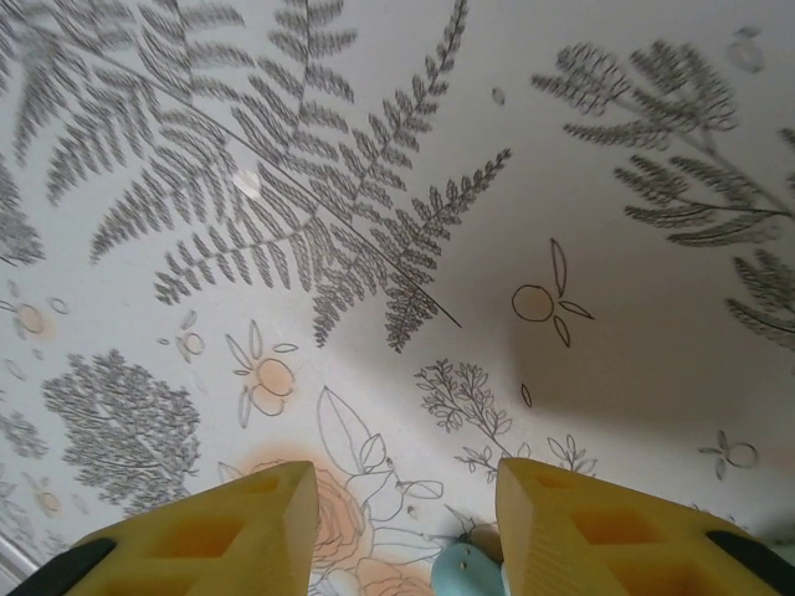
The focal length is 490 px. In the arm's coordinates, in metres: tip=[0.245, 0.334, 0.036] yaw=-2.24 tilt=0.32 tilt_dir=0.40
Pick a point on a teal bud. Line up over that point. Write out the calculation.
Teal bud: pixel (470, 574)
Spot straight below the gripper: (433, 419)
Error right in the picture ≈ 0.011 m
Error up in the picture ≈ -0.035 m
Picture right, in the arm's axes = (cos(yaw), sin(yaw)) = (cos(-2.24), sin(-2.24)) = (-0.620, -0.784)
Picture up, in the arm's axes = (-sin(yaw), cos(yaw)) = (0.784, -0.620)
Move = error right · picture right + error up · picture up = 0.011 · (-0.620, -0.784) + (-0.035) · (0.784, -0.620) = (-0.034, 0.013) m
Target = tip + move = (0.245, 0.334) + (-0.034, 0.013) = (0.211, 0.347) m
Length of the move = √((-0.034)² + 0.013²) = 0.036 m
Lined up already (within 0.02 m)? 0.036 ≥ 0.02, so no
